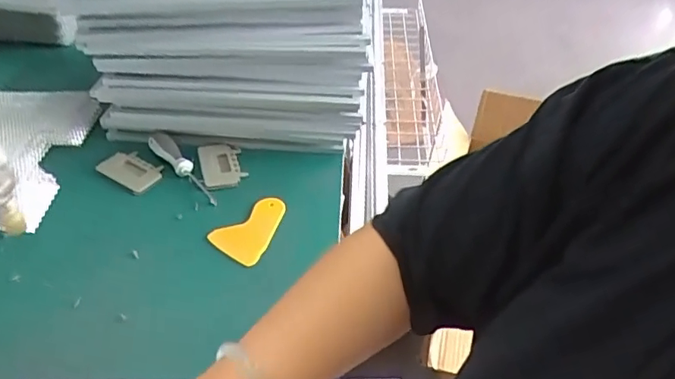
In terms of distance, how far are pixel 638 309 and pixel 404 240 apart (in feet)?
0.604

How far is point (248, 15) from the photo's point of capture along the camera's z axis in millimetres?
616

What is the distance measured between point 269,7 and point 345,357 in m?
0.403

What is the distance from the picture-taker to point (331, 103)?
68.3 centimetres

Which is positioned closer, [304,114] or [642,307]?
[642,307]

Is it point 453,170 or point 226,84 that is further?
point 226,84

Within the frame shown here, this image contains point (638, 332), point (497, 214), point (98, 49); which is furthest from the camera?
point (98, 49)

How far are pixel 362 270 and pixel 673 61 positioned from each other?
0.818 ft

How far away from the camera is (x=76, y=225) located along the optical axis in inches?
24.50

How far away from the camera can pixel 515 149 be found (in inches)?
12.43

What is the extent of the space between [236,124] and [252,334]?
389 millimetres

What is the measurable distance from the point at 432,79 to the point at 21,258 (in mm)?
926

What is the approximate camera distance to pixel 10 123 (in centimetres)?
76.9

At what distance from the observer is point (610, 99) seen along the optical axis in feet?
0.871

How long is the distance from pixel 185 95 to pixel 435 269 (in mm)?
457

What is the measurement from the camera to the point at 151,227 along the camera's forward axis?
0.641 metres

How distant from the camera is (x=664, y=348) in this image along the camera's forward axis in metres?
0.219

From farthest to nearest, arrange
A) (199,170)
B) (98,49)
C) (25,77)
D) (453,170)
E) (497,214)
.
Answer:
(25,77) → (199,170) → (98,49) → (453,170) → (497,214)

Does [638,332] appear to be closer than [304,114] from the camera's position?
Yes

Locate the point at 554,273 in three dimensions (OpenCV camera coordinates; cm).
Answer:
(11.3, 4.4, 28.1)

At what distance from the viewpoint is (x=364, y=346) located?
1.373ft

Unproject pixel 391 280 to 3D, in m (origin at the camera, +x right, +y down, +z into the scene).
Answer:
(0.042, 0.071, 0.419)

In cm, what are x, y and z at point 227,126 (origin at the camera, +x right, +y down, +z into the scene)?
(-15.0, -8.5, 73.0)
